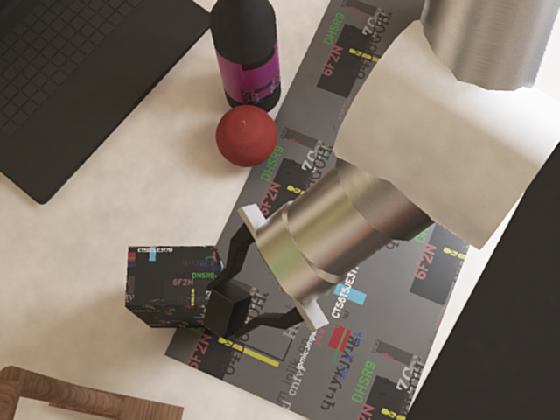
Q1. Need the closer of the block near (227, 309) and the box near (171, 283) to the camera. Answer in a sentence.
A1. In the depth comparison of the block near (227, 309) and the box near (171, 283), the closer one is the block.

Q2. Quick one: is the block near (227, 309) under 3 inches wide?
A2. Yes

